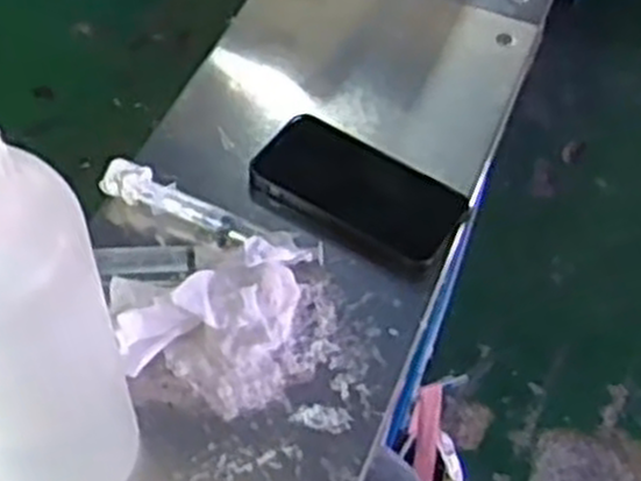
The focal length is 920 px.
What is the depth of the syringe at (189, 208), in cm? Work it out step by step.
Edges: (105, 167), (263, 235)
Real size across the view ≈ 11.7 cm
Size in pixels = √((263 - 105)² + (235 - 167)²) = 172 px
Depth = focal length × real size / size in pixels = 920 × 11.7 / 172 = 62.6 cm
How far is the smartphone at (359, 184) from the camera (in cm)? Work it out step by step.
Edges: (264, 146), (447, 246)
Real size across the view ≈ 14.8 cm
Size in pixels = √((447 - 264)² + (246 - 146)²) = 209 px
Depth = focal length × real size / size in pixels = 920 × 14.8 / 209 = 65.1 cm
